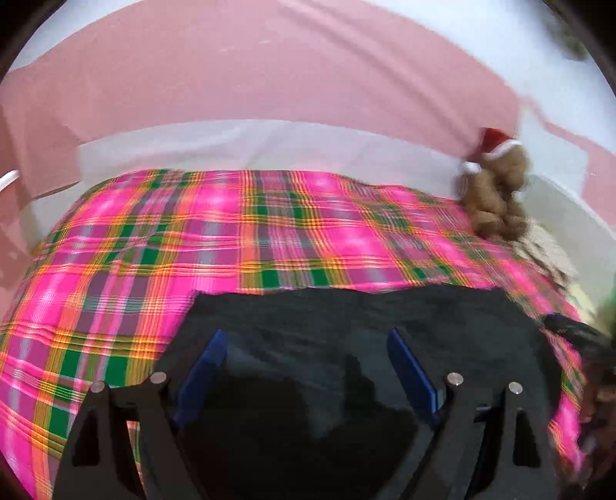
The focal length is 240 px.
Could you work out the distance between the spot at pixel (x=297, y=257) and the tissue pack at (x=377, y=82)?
I'd need a view that shows the tissue pack, and this one doesn't.

Guess how far the pink-and-green plaid bedspread at (x=270, y=230) is from the lens.
Depth: 0.433 meters.

Guess how far the spot at pixel (x=407, y=145) is from the lens.
Looks like 0.663 meters.

